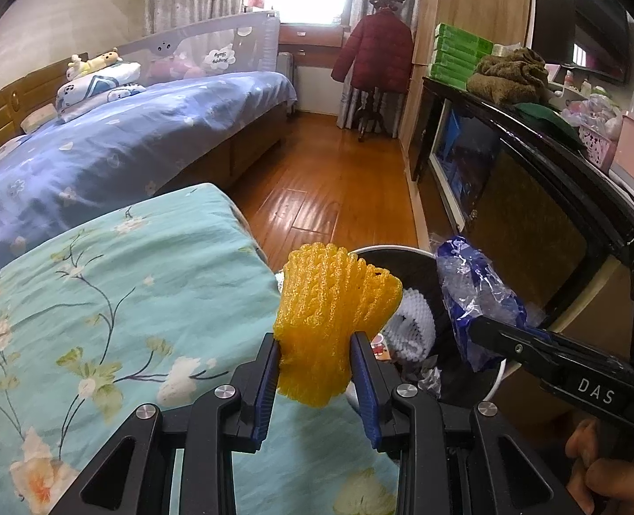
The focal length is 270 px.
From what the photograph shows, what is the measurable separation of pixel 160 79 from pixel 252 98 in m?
1.23

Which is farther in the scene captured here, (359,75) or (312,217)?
(359,75)

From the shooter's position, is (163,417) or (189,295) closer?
(163,417)

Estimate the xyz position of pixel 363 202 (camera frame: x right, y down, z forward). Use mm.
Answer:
(221, -264, 1262)

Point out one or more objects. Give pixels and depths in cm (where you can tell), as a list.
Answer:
- yellow foam net (325,313)
- teal quilt (91,287): 19.5 cm

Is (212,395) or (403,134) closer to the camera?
(212,395)

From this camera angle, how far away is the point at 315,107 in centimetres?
226.5

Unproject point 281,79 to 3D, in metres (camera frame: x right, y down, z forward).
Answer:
(-0.205, -1.055, 1.338)

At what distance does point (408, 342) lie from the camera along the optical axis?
10.94 inches

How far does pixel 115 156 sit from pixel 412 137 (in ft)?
4.78

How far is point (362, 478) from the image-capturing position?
118 millimetres

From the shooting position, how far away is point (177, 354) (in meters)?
0.17

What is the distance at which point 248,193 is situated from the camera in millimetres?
1215

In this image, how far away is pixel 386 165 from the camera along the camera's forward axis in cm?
162.5

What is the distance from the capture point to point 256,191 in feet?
4.06

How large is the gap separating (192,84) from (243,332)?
136.0cm

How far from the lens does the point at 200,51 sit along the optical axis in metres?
1.37

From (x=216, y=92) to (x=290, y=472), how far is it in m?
1.11
